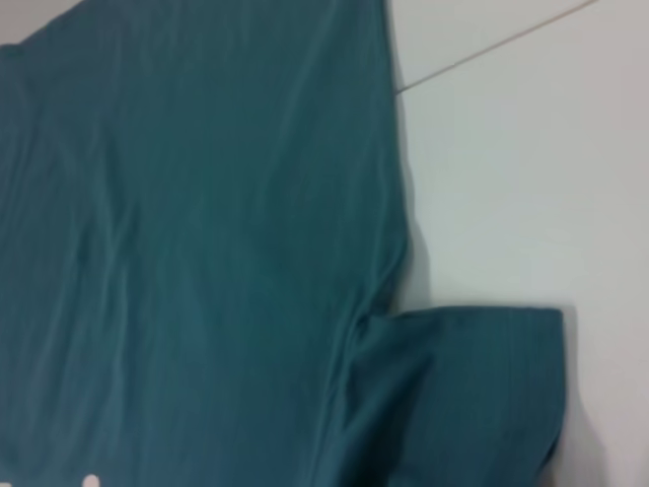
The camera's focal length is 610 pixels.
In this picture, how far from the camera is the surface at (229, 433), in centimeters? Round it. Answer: 29 cm
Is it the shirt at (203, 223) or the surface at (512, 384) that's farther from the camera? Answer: the shirt at (203, 223)
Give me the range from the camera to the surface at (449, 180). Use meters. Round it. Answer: 0.29 m
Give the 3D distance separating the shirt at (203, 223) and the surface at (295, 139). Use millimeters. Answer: 74 mm
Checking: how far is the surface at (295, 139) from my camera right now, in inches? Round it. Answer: 14 in
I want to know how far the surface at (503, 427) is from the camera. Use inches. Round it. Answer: 9 in
